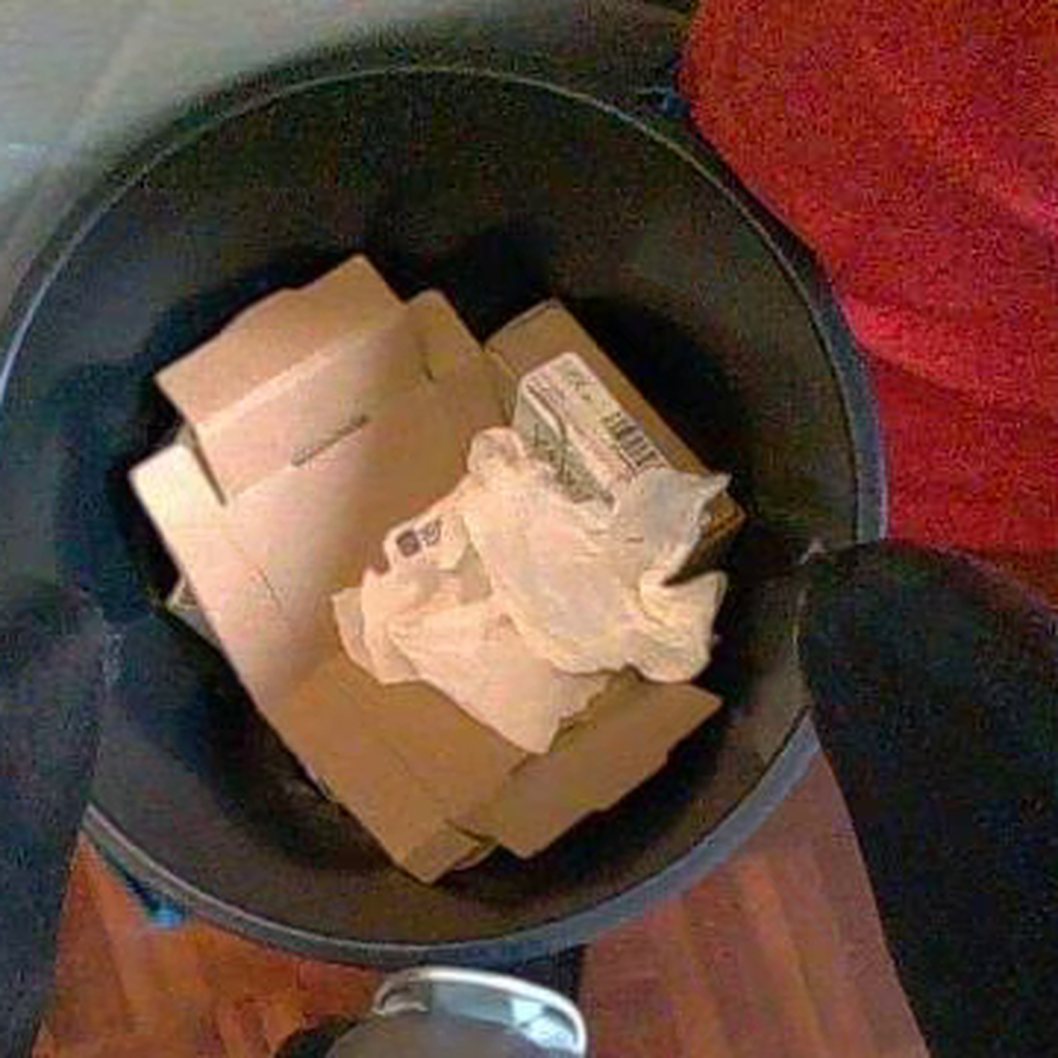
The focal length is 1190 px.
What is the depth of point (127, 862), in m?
0.393
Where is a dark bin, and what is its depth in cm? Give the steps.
Pixel: (504, 183)
Edges: (244, 86), (619, 919)
Apparent span = √((619 − 244)² + (919 − 86)²) = 914 px
Physical span ≈ 28.6 cm
Depth = focal length × physical span ÷ apparent span = 1190 × 28.6 ÷ 914 = 37.2 cm
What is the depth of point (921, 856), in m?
0.082
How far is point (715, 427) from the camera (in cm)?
42.4
